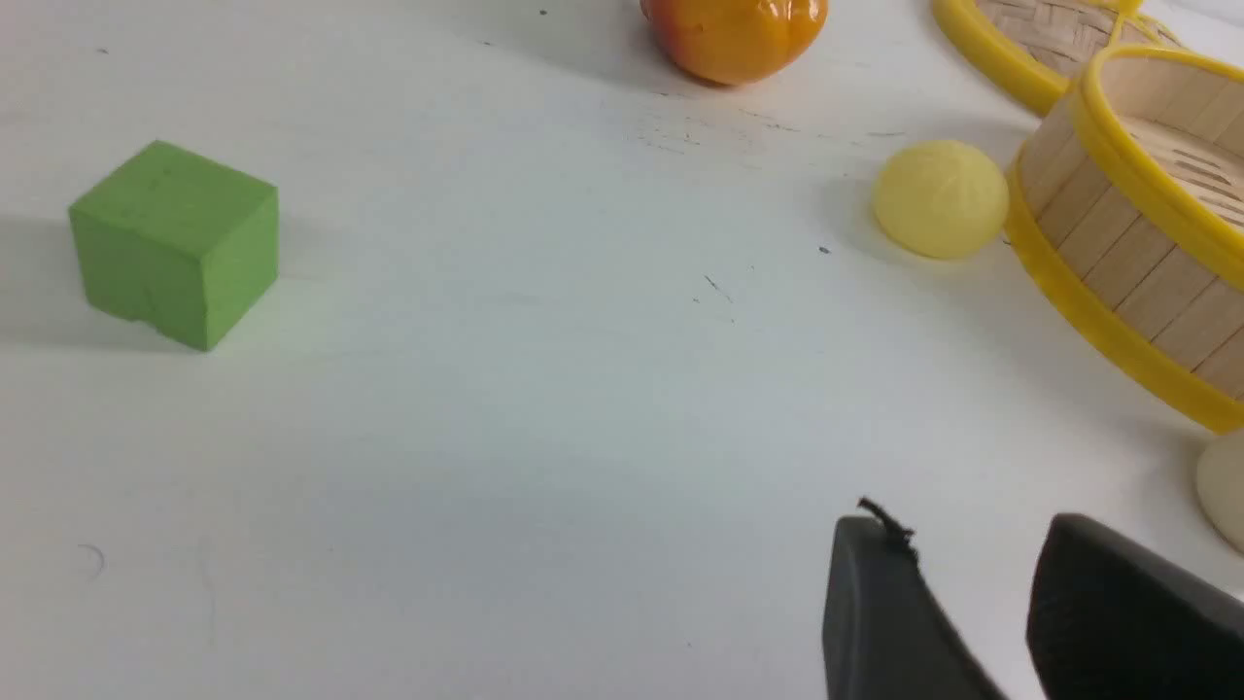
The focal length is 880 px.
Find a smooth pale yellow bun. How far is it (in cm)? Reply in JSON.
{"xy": [939, 192], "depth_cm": 34.6}
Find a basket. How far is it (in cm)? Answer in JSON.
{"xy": [1124, 225], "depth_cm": 34.0}
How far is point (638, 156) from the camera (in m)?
0.35
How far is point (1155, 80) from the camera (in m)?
0.45
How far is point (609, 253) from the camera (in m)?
0.31
